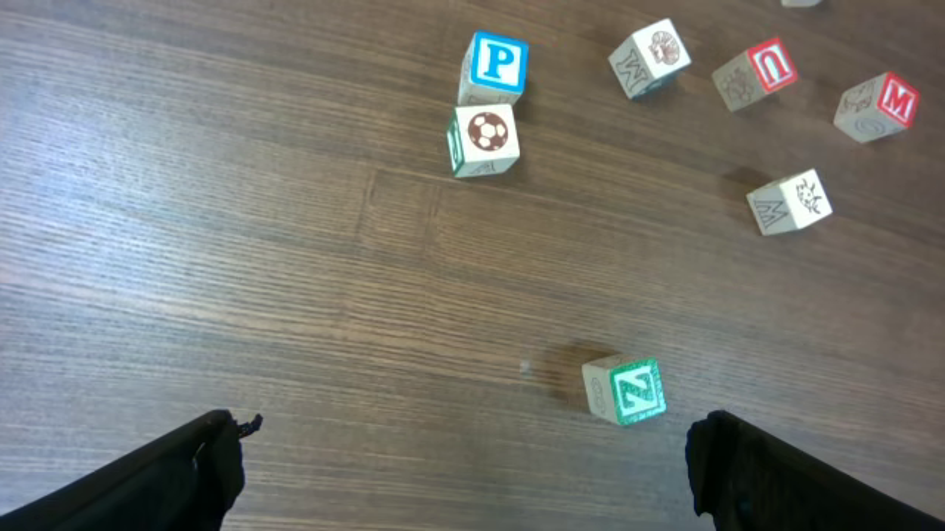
If the gripper ignored the item closer to the image's bottom edge, which of the pale cube at pixel <789, 204> or the arch-letter cube at pixel <651, 56> would it pick?
[a] the pale cube
[b] the arch-letter cube
b
Would you be wrong to say the pale cube at pixel <789, 204> is in neither the centre nor the left of the picture?
[a] no
[b] yes
a
